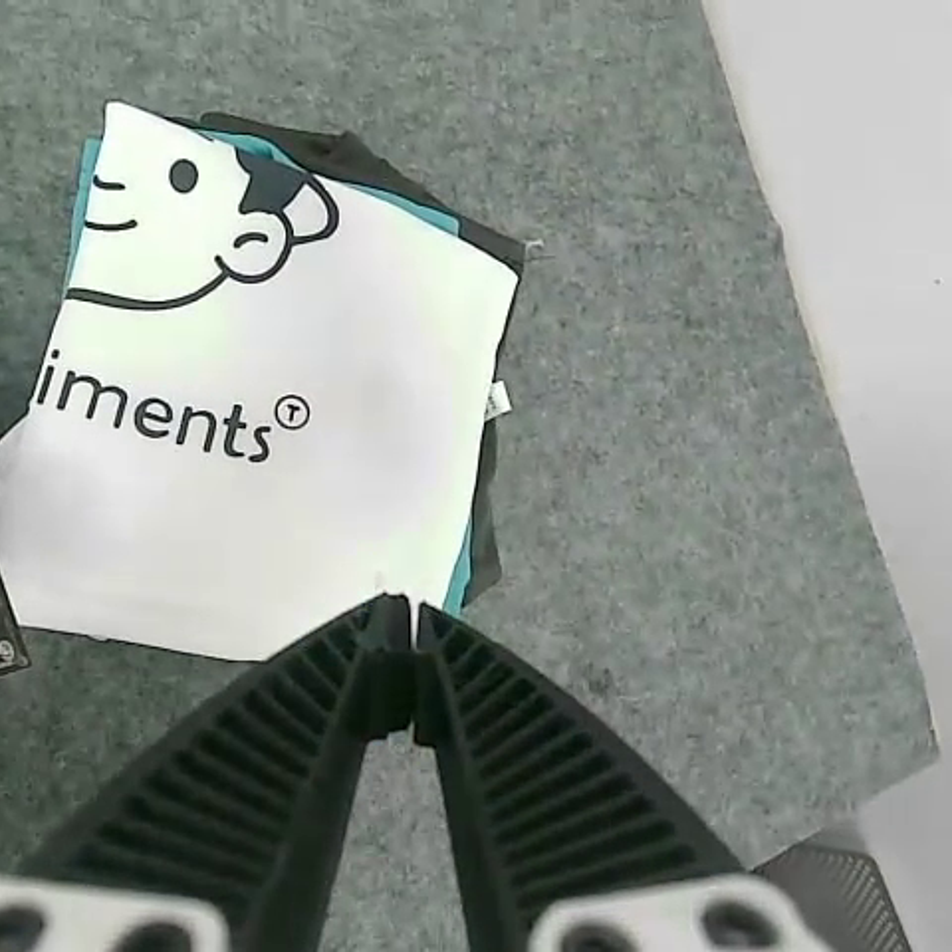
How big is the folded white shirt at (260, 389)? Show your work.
True span ≈ 16.6 cm
Edge pixels: (176, 650), (330, 178)
Span in pixels = √((330 - 176)² + (650 - 178)²) = 496 px
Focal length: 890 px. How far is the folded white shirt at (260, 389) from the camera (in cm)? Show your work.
Depth = focal length × true span / span in pixels = 890 × 16.6 / 496 = 29.8 cm
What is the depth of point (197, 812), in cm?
8.9
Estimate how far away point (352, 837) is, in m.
0.326
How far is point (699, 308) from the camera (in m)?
0.459
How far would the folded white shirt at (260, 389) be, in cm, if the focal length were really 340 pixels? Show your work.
Depth = focal length × true span / span in pixels = 340 × 16.6 / 496 = 11.4 cm
